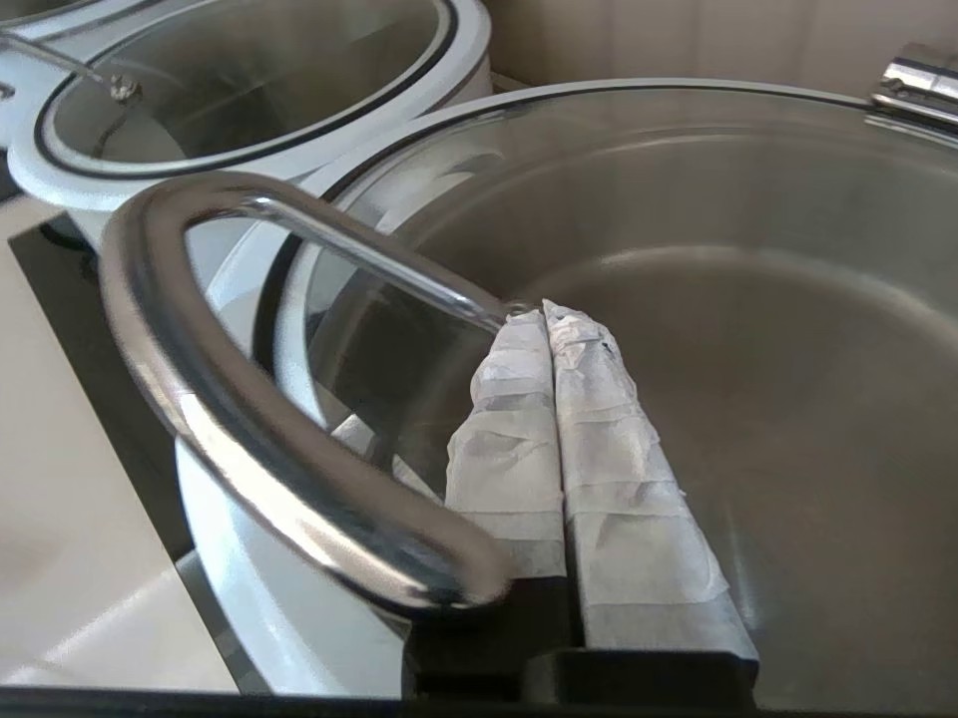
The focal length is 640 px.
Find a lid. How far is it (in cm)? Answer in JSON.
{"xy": [256, 71], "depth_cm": 55.1}
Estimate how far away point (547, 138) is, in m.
0.297
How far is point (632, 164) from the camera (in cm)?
31.0
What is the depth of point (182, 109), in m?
0.522
